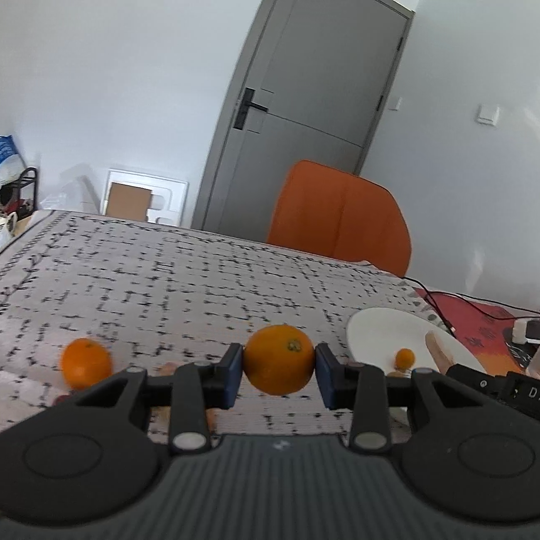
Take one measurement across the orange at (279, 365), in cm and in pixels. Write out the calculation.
True size ≈ 3.1 cm
Opposite edges: (279, 325), (279, 395)
Apparent size = 395 - 325 = 70 px
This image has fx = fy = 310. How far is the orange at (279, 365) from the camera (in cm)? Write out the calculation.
Distance from the camera = focal length × true size / apparent size = 310 × 3.1 / 70 = 13.7 cm
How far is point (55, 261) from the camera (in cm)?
30.5
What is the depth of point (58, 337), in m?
0.214
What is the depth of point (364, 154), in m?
1.739
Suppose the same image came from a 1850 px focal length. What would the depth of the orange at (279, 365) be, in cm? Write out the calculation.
Distance from the camera = focal length × true size / apparent size = 1850 × 3.1 / 70 = 81.9 cm
